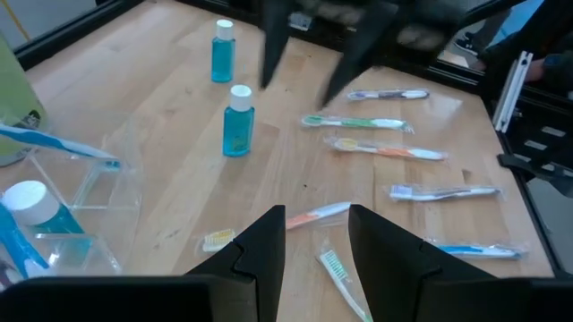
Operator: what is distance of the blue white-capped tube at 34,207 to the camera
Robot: 18.0 centimeters.
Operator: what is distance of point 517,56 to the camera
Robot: 53.5 centimeters.
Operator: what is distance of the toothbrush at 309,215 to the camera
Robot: 32.4 centimeters.
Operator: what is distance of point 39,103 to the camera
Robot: 30.8 centimeters.
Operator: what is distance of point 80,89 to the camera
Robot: 38.3 centimeters.
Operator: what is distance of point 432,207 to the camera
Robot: 37.6 centimeters.
